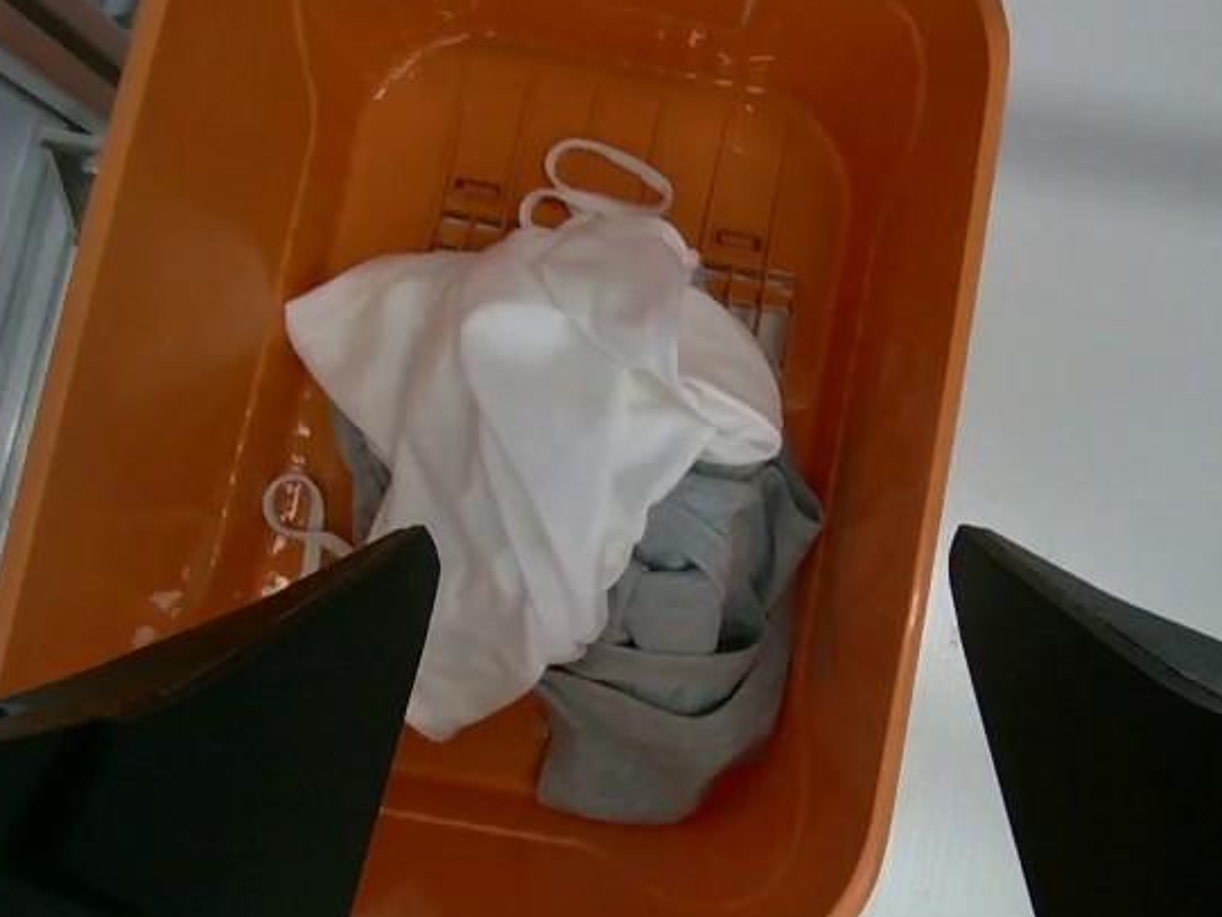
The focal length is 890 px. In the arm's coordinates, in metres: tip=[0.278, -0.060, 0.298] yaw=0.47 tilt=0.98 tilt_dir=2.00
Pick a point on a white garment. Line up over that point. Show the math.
White garment: pixel (538, 382)
Spot straight below the gripper: (670, 530)
Error right in the picture ≈ -0.050 m
Error up in the picture ≈ 0.054 m
Picture right, in the arm's axes = (cos(yaw), sin(yaw)) = (cos(0.47), sin(0.47)) = (0.892, 0.453)
Picture up, in the arm's axes = (-sin(yaw), cos(yaw)) = (-0.453, 0.892)
Move = error right × picture right + error up × picture up = -0.050 × (0.892, 0.453) + 0.054 × (-0.453, 0.892) = (-0.069, 0.026) m
New position = tip + move = (0.278, -0.060) + (-0.069, 0.026) = (0.209, -0.034) m
Length of the move = √((-0.069)² + 0.026²) = 0.074 m
Lined up to begin with (within 0.02 m)? 0.074 ≥ 0.02, so no
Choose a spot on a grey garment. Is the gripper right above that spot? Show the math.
Grey garment: pixel (674, 699)
Spot straight below the gripper: (670, 530)
Error right in the picture ≈ 0.002 m
Error up in the picture ≈ -0.071 m
Picture right, in the arm's axes = (cos(yaw), sin(yaw)) = (cos(0.47), sin(0.47)) = (0.892, 0.453)
Picture up, in the arm's axes = (-sin(yaw), cos(yaw)) = (-0.453, 0.892)
Move = error right × picture right + error up × picture up = 0.002 × (0.892, 0.453) + (-0.071) × (-0.453, 0.892) = (0.034, -0.062) m
New position = tip + move = (0.278, -0.060) + (0.034, -0.062) = (0.312, -0.122) m
Length of the move = √(0.034² + (-0.062)²) = 0.071 m
Lined up (within 0.02 m)? 0.071 ≥ 0.02, so no
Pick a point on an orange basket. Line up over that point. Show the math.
Orange basket: pixel (362, 64)
Spot straight below the gripper: (670, 530)
Error right in the picture ≈ -0.138 m
Error up in the picture ≈ 0.209 m
Picture right, in the arm's axes = (cos(yaw), sin(yaw)) = (cos(0.47), sin(0.47)) = (0.892, 0.453)
Picture up, in the arm's axes = (-sin(yaw), cos(yaw)) = (-0.453, 0.892)
Move = error right × picture right + error up × picture up = -0.138 × (0.892, 0.453) + 0.209 × (-0.453, 0.892) = (-0.218, 0.124) m
New position = tip + move = (0.278, -0.060) + (-0.218, 0.124) = (0.060, 0.064) m
Length of the move = √((-0.218)² + 0.124²) = 0.251 m
Lined up to begin with (within 0.02 m)? 0.251 ≥ 0.02, so no
